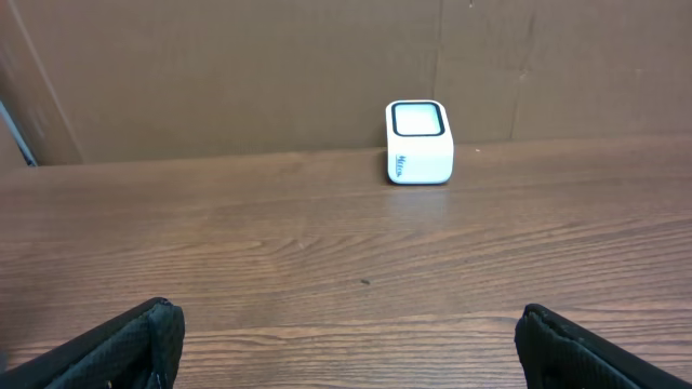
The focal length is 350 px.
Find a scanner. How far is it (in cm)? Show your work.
Location: (417, 141)
Opposite edges: (387, 142), (452, 142)
Size in pixels = 452 - 387 = 65 px
Actual size: about 8.9 cm
Distance = focal length * actual size / size in pixels = 350 * 8.9 / 65 = 47.9 cm
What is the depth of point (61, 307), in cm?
32.8
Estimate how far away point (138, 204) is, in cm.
48.8
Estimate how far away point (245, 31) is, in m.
0.54
